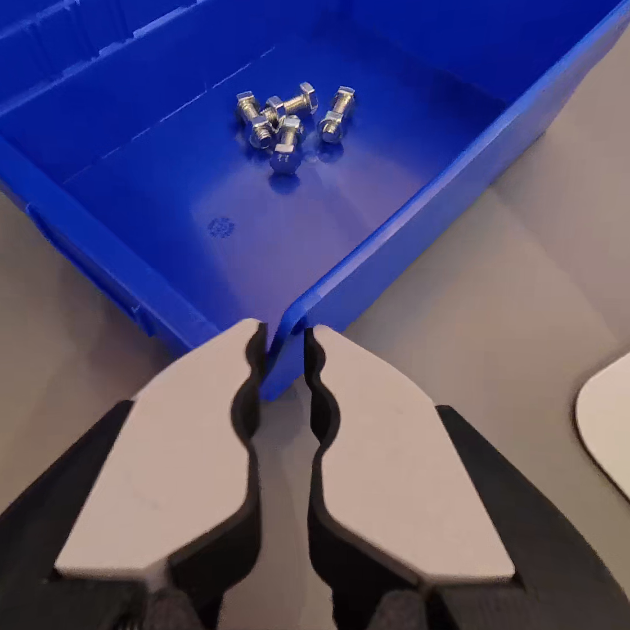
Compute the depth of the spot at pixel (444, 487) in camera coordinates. The spot at pixel (444, 487) sits about 7.6 cm away.
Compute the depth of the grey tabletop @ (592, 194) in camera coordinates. The grey tabletop @ (592, 194) sits about 29.6 cm away.
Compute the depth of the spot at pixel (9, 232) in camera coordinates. The spot at pixel (9, 232) sits about 25.2 cm away.
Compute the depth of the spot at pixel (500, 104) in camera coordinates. The spot at pixel (500, 104) sits about 32.1 cm away.
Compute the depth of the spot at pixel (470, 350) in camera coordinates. The spot at pixel (470, 350) sits about 23.5 cm away.
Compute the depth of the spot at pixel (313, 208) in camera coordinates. The spot at pixel (313, 208) sits about 26.9 cm away.
